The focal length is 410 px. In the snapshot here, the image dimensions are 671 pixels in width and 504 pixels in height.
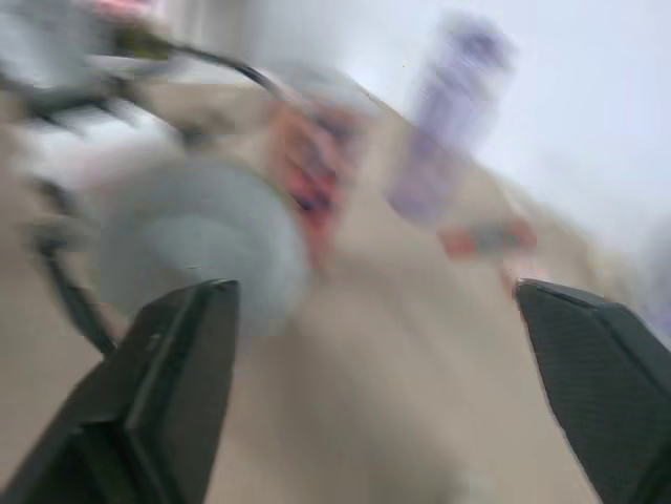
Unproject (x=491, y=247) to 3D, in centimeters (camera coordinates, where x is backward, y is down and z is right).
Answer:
(-43.9, -0.7, 16.6)

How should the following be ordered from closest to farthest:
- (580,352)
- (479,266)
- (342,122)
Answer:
(580,352), (342,122), (479,266)

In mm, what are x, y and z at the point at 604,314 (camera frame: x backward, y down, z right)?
(-72, 11, 48)

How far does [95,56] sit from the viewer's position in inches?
8.08

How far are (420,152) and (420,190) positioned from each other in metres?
0.041

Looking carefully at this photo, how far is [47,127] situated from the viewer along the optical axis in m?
0.192

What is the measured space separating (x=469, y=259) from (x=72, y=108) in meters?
0.346

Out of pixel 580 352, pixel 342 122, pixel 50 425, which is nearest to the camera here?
pixel 50 425

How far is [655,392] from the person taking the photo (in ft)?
0.196

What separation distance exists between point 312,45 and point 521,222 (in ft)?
2.079

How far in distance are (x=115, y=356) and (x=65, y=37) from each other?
0.206 m

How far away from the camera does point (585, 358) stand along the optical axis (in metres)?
0.075

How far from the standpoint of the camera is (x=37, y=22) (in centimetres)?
19.2

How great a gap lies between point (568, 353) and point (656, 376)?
2.0cm

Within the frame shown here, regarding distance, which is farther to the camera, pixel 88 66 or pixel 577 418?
pixel 88 66

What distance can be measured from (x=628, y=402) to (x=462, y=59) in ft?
1.253

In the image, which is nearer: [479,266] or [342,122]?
[342,122]

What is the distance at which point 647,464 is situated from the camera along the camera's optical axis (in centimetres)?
6.1

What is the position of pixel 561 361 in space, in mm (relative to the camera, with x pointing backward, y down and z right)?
(-83, 22, 46)

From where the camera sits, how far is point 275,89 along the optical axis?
10.52 inches

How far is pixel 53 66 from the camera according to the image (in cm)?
19.2

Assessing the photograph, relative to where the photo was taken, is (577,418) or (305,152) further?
(305,152)

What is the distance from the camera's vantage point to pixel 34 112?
0.635 ft
